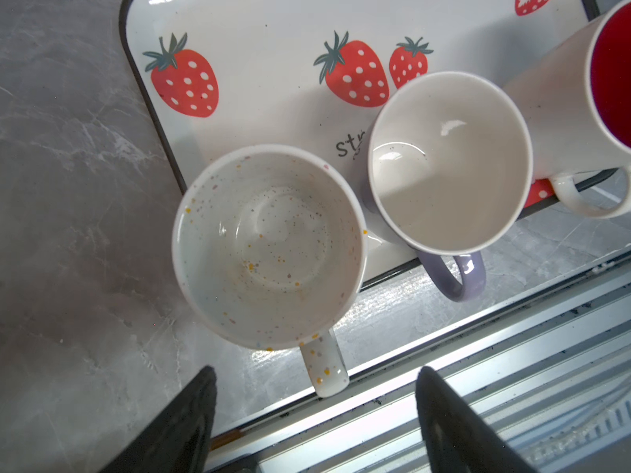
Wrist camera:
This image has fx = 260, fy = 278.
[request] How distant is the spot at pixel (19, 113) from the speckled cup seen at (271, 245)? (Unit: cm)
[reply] The distance is about 22.1 cm.
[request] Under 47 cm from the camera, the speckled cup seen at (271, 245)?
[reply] yes
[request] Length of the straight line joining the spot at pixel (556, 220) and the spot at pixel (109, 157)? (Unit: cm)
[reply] My estimate is 38.0 cm.
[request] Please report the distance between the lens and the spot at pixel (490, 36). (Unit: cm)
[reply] 21.9 cm.
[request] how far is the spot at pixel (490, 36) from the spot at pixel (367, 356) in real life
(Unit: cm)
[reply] Best guess: 27.4 cm.
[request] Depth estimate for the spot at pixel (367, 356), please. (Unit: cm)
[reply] That's 22.9 cm.
